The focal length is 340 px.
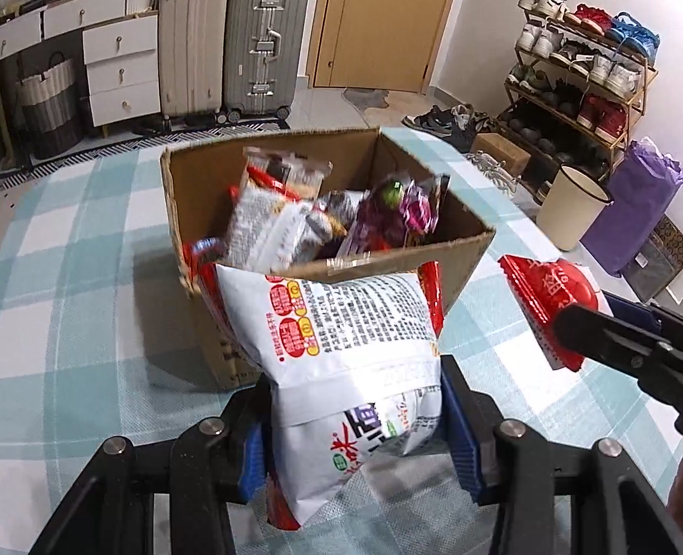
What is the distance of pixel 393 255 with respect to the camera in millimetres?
196

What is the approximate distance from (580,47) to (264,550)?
199.5 cm

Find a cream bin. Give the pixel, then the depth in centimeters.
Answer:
(572, 208), 115.6 centimeters

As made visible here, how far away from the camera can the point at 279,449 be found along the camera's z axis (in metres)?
0.082

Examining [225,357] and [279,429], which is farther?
[225,357]

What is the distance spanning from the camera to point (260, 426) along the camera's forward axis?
0.083 m

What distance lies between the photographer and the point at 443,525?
0.620 ft

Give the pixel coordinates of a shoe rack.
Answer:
(578,79)

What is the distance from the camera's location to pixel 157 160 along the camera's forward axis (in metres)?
0.429

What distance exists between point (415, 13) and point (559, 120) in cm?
136.0

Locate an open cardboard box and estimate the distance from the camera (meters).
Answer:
[212, 337], 0.185 meters

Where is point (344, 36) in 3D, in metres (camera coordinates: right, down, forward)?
(-0.006, -1.640, 1.920)

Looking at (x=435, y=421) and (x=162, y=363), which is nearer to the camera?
(x=435, y=421)

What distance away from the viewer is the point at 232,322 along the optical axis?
9.2 cm

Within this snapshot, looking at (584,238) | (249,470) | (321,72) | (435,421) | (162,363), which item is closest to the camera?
(249,470)

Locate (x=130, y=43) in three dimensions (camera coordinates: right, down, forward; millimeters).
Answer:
(-960, -1022, 1029)

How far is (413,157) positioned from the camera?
30.2 centimetres

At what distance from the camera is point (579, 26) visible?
984mm

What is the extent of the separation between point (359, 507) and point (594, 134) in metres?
1.693

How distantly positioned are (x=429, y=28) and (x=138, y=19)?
2057mm
